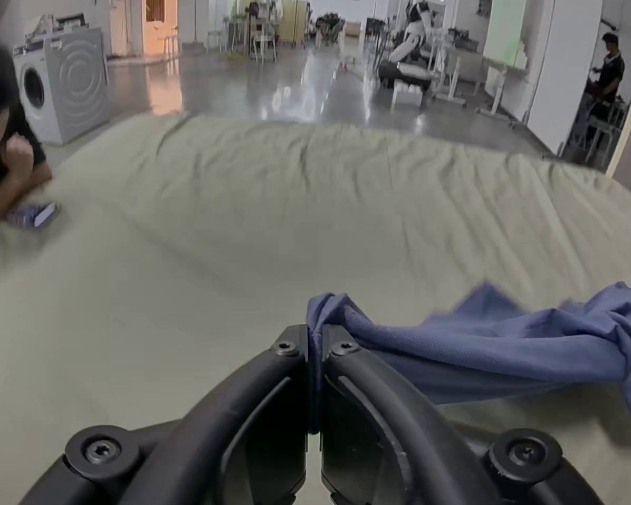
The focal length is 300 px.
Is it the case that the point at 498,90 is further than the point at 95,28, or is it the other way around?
the point at 498,90

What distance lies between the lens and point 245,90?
313.0cm

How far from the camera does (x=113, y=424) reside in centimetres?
23.3

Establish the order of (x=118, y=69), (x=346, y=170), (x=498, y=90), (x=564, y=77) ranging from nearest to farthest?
(x=346, y=170), (x=564, y=77), (x=498, y=90), (x=118, y=69)

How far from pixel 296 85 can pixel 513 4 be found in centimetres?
308.3

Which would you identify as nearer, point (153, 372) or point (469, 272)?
point (153, 372)

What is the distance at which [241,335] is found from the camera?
13.38 inches

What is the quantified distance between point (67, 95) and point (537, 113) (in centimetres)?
440.0

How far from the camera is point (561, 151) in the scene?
2072 millimetres

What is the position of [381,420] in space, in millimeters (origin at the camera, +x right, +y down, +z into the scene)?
(16, 42, 66)

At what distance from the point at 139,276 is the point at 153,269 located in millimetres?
24

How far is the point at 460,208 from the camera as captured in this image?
58.0cm

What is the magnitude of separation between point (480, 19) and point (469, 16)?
22.1cm

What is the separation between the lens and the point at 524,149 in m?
2.390

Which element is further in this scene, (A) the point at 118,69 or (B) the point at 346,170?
(A) the point at 118,69

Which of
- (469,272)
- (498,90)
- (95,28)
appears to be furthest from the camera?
(498,90)

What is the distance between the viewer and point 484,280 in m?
0.430

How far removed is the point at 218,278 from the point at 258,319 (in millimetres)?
87

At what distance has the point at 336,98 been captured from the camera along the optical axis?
9.855 ft

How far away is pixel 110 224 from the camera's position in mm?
449

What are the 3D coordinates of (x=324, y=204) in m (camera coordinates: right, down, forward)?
(0.016, -0.089, 0.552)

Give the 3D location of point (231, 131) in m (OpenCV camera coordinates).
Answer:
(-0.241, -0.341, 0.786)

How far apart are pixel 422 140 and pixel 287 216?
581 mm
